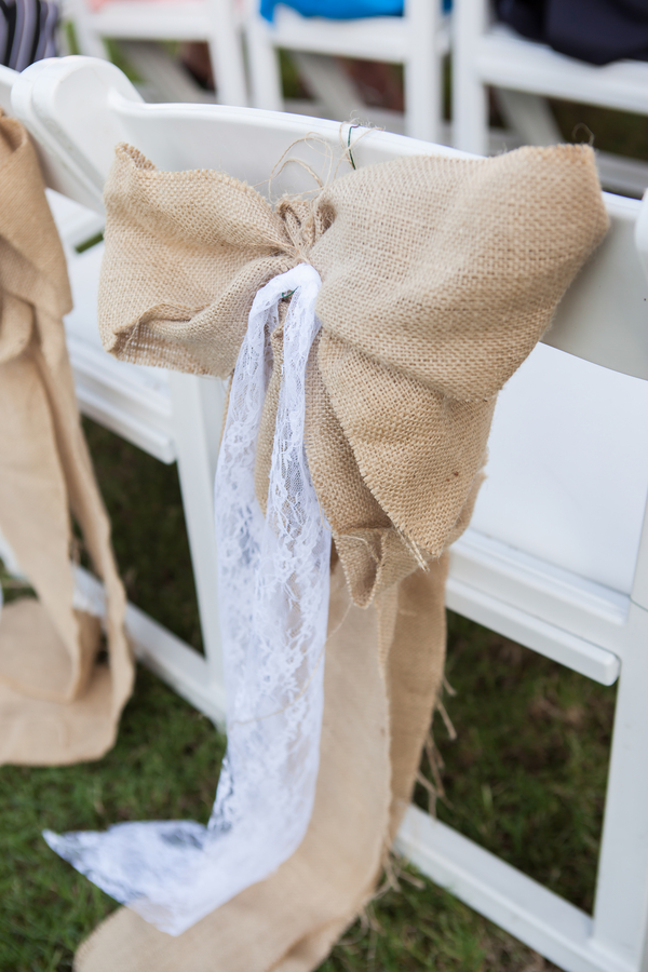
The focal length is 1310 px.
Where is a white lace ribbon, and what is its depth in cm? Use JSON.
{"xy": [254, 652], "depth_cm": 102.8}
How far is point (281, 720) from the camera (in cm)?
105.1
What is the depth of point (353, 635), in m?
1.079
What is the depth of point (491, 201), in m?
0.727
